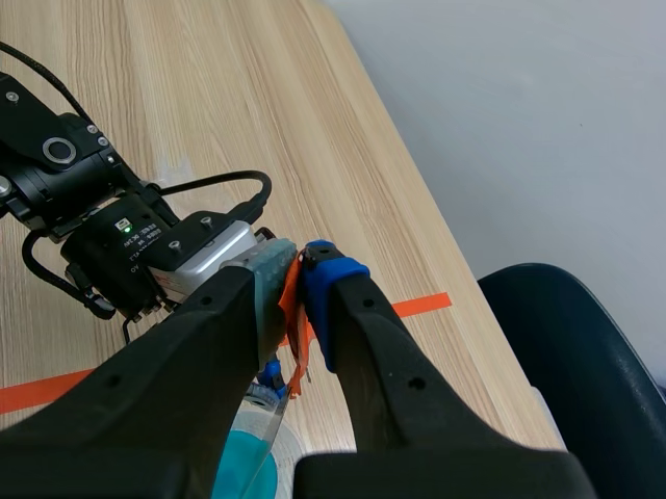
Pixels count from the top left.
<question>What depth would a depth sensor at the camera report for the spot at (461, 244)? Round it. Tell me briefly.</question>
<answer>About 127 cm.</answer>
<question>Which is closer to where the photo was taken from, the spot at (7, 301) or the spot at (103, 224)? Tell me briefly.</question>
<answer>The spot at (103, 224), it seems.</answer>
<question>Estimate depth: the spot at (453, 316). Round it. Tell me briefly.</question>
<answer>Somewhere near 54 cm.</answer>
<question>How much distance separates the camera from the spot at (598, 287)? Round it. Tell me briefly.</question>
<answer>About 127 cm from the camera.</answer>
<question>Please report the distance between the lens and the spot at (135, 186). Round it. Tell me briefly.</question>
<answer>Maybe 25 cm.</answer>
